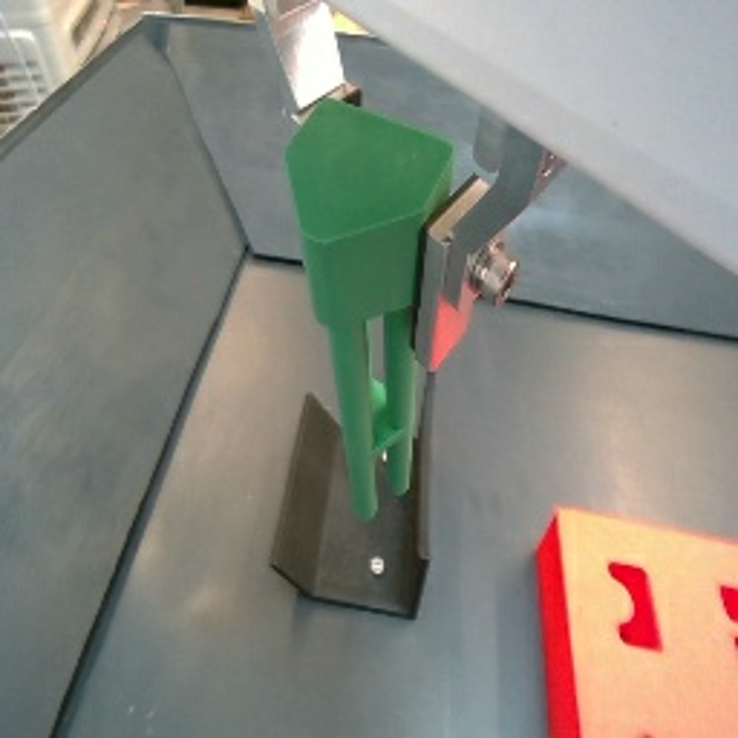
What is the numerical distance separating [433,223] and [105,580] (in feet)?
1.065

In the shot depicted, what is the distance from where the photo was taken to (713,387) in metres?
0.456

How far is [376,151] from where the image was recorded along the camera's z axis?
12.5cm

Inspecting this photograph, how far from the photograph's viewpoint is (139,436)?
0.375 meters

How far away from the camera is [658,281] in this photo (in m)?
0.495

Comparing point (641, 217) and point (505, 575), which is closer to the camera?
point (505, 575)

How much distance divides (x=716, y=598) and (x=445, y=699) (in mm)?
184

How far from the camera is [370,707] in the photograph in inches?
11.77

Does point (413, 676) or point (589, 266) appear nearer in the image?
point (413, 676)

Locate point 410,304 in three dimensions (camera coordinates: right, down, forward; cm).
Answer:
(1.5, -1.5, 13.7)

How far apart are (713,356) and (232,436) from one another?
1.658 ft

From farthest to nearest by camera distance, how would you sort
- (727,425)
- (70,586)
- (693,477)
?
(727,425) → (693,477) → (70,586)

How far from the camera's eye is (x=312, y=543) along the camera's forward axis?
34.4cm

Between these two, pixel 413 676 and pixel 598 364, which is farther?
pixel 598 364

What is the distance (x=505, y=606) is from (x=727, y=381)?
323mm

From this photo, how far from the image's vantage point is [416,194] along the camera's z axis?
0.118 metres

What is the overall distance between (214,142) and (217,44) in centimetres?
8.2

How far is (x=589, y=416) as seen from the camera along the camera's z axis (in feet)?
1.418

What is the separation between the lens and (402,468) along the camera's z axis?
8.72 inches

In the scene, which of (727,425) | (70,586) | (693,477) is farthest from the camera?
(727,425)

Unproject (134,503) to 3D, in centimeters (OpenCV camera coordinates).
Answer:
(-18.0, 8.0, 35.5)

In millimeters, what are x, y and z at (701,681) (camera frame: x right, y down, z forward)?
(203, 140, 266)
